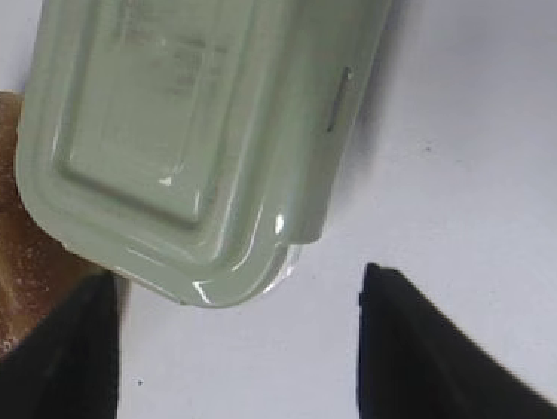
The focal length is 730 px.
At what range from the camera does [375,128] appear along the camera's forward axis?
242mm

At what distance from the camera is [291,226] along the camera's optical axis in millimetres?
204

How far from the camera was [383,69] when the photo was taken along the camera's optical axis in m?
0.24

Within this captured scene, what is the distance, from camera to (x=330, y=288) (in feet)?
0.84

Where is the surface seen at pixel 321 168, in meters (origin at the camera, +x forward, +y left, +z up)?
(0.205, -0.012, 0.012)

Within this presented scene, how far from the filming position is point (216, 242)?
8.11 inches

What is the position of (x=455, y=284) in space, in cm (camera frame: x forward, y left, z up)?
(23.8, -5.6, -2.4)

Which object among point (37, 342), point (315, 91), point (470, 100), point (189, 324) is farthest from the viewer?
point (189, 324)

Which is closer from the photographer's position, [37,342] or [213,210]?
[37,342]

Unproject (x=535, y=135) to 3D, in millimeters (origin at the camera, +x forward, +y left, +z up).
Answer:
(221, -76, 22)

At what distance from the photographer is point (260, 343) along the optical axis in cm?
27.3

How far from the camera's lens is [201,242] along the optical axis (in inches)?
8.18

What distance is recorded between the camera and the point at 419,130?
23.6cm

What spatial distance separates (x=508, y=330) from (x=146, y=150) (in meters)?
0.12

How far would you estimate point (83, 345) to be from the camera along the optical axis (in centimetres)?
9.6

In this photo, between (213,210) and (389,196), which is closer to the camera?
(213,210)

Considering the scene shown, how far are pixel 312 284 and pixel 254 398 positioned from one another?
51 mm

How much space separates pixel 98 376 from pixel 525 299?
16.0 cm

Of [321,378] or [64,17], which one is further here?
[321,378]

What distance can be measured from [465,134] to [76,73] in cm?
12.2

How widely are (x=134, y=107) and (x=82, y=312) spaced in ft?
0.40

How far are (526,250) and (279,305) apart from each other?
87 mm

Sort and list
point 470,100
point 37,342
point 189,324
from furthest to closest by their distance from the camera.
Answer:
point 189,324, point 470,100, point 37,342
